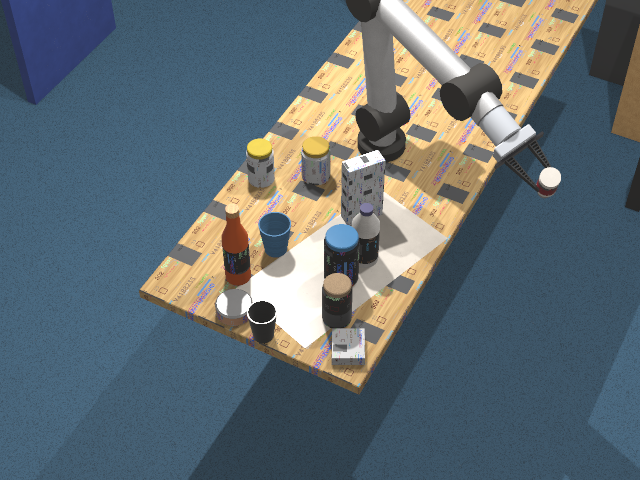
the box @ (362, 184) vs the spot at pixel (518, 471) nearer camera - the box @ (362, 184)
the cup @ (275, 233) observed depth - 2.7 meters
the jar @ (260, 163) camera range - 2.7 meters
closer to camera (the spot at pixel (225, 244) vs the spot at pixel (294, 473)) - the spot at pixel (225, 244)
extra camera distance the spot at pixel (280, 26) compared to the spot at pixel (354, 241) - 1.9 meters
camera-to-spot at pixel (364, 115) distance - 2.8 meters
